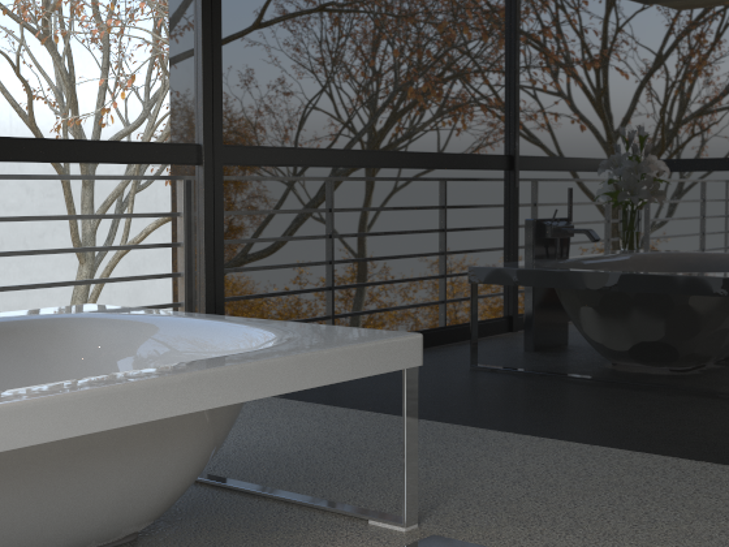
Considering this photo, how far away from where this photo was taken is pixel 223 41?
495 centimetres

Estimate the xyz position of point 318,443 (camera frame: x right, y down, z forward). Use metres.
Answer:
(-0.16, 0.59, 4.00)

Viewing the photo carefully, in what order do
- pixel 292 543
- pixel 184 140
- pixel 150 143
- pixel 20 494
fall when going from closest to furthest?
pixel 20 494
pixel 292 543
pixel 150 143
pixel 184 140

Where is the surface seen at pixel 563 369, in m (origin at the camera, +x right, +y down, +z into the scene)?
(0.68, 0.33, 4.07)

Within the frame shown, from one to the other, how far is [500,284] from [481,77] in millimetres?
746

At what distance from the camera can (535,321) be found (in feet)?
13.5

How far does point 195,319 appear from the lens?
3330 mm

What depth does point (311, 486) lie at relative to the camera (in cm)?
342

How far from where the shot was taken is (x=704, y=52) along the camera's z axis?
3.72m

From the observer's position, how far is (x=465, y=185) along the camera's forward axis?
4.27m

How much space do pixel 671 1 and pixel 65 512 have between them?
2496 mm

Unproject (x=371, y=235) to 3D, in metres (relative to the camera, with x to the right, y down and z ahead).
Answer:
(0.03, -0.15, 4.53)

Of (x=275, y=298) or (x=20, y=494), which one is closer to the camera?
(x=20, y=494)

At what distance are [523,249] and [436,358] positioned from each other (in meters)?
0.56

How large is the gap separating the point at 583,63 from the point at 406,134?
75 cm

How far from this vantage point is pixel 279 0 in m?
4.75

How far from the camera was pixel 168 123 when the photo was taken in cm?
2074

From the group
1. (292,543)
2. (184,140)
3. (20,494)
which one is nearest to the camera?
(20,494)

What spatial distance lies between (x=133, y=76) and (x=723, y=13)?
12.9 m

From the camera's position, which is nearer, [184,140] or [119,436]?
[119,436]

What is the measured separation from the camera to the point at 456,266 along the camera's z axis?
14.1ft

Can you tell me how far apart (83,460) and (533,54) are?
2.34 m

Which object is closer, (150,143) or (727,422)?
(727,422)
